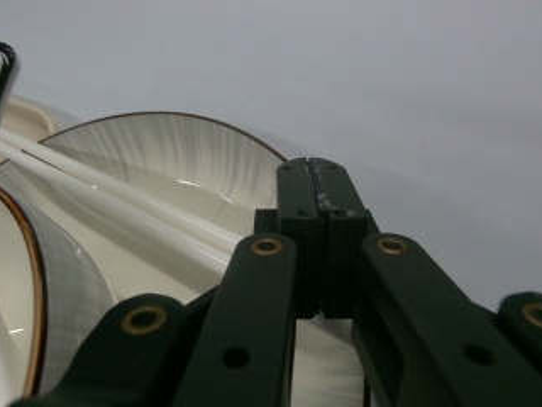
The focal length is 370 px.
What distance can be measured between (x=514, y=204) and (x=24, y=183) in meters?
0.193

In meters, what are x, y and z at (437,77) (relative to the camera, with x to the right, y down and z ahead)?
(0.073, -0.055, 0.158)

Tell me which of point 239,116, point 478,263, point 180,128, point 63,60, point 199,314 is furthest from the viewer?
point 63,60

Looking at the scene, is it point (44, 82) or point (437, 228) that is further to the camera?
point (44, 82)

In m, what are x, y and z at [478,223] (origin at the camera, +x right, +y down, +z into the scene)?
(0.076, 0.007, 0.131)

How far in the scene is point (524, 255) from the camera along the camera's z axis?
122mm

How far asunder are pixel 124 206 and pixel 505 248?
146 mm

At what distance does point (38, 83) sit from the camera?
22.5cm

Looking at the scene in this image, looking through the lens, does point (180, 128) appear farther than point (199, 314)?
Yes

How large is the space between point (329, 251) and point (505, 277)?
7.7 cm

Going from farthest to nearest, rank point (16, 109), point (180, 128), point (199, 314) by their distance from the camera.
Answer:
point (16, 109) > point (180, 128) > point (199, 314)

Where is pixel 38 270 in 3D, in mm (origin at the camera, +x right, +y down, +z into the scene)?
(-46, 13, 74)

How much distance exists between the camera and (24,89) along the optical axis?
22.8 centimetres

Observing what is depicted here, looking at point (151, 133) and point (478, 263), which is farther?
point (151, 133)

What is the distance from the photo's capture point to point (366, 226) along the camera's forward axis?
0.084 metres

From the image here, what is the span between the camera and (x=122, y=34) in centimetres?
22.5

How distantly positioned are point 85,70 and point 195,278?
0.156 m

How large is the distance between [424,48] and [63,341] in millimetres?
174

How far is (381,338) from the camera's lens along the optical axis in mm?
76

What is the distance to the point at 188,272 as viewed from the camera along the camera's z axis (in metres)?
0.139

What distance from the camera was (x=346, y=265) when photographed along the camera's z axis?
85 mm

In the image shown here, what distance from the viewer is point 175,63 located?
201 millimetres

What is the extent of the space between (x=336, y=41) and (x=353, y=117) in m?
0.046
